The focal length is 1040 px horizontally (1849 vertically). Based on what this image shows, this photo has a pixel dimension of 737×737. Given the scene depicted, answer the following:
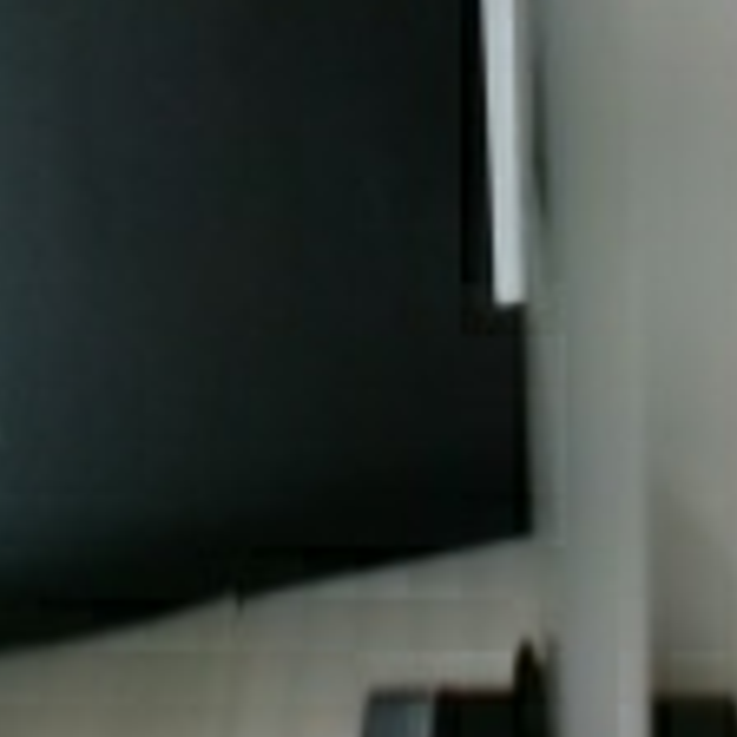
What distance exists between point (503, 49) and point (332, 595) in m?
0.07

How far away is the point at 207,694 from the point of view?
18.2 cm

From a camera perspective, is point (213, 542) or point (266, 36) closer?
point (266, 36)

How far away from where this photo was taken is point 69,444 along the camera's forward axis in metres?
0.19

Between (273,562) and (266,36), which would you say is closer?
(266,36)

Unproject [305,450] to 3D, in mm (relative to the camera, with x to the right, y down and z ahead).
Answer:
(-11, 8, 187)

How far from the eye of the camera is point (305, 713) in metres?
0.17

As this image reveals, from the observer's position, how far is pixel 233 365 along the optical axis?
0.604 ft

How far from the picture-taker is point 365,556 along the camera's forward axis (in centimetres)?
19.1

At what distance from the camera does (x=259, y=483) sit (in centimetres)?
18.9

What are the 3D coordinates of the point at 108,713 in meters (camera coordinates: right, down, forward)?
(-0.042, 0.032, 0.184)

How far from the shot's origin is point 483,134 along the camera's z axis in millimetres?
168

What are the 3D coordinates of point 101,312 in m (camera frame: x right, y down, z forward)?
(-0.044, -0.006, 0.183)

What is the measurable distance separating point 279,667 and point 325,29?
61mm

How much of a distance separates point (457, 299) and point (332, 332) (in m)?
0.02

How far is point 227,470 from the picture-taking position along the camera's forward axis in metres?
0.19

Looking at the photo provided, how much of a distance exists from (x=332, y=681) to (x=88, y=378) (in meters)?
0.05

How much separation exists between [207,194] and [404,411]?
1.55 inches

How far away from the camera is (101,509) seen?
0.629ft

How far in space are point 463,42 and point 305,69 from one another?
0.085ft
